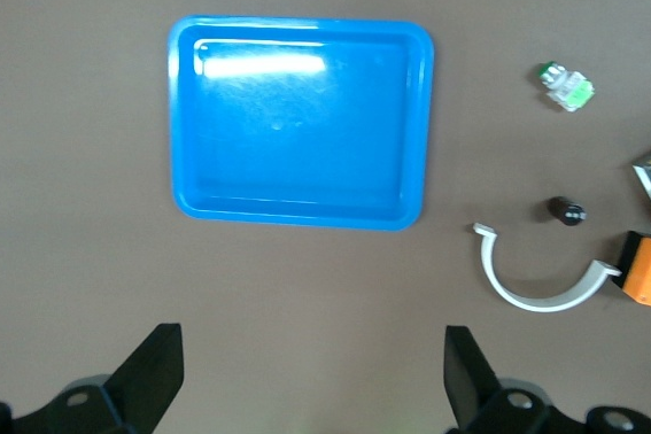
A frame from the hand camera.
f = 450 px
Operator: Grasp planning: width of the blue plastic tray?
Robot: Approximately 330 mm
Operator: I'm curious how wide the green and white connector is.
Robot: Approximately 41 mm
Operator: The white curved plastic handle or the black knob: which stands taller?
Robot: The black knob
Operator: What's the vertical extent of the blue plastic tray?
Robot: Approximately 27 mm
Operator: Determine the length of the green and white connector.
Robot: Approximately 68 mm
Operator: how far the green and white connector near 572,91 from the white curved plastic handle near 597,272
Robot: Approximately 248 mm
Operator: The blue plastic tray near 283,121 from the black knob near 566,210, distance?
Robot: Approximately 381 mm
